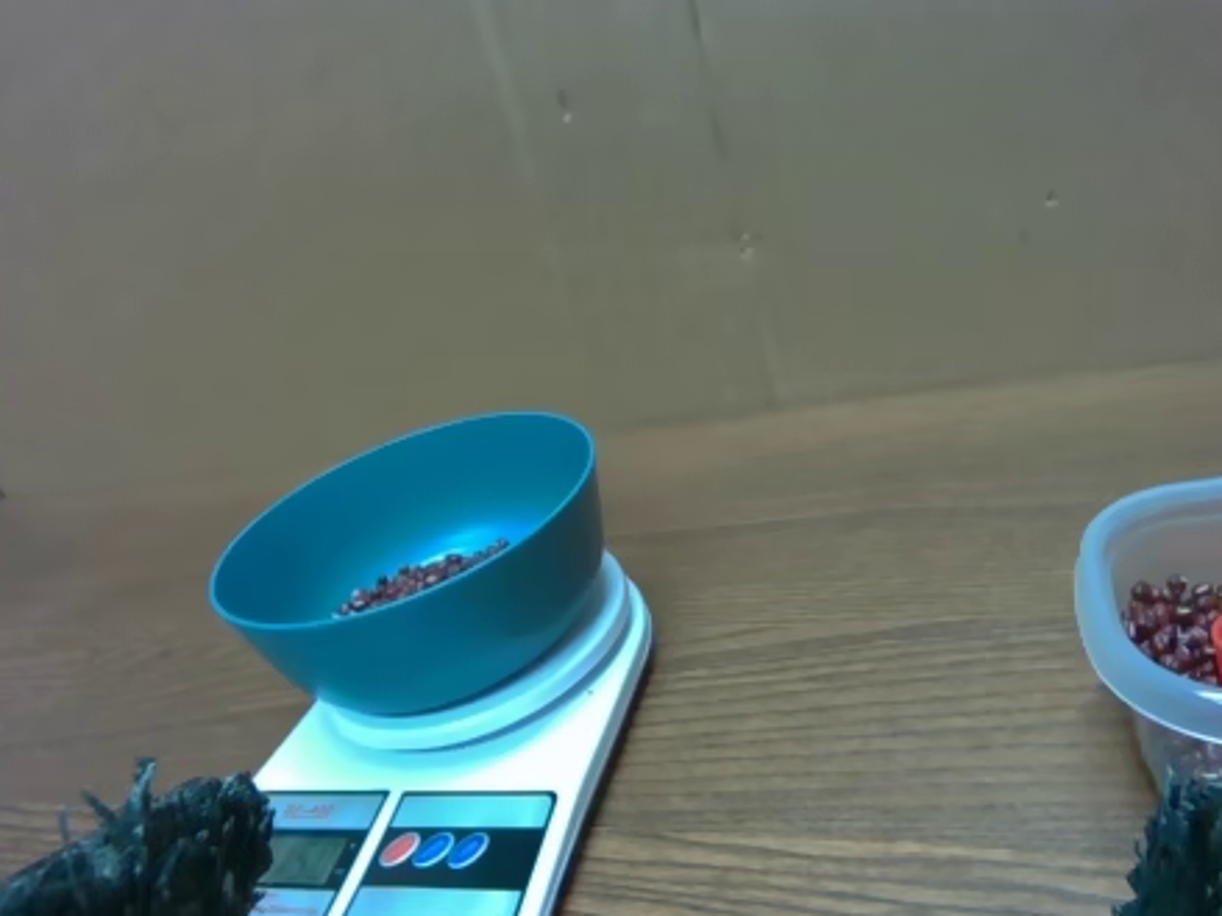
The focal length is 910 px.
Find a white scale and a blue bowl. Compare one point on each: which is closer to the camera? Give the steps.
White scale: at (435, 803), depth ≈ 34.1 cm
Blue bowl: at (480, 483), depth ≈ 46.4 cm
Compare the depths: 34.1 < 46.4
Closer to the camera: white scale
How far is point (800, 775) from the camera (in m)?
0.341
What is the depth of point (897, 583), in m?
0.431
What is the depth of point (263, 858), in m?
0.096
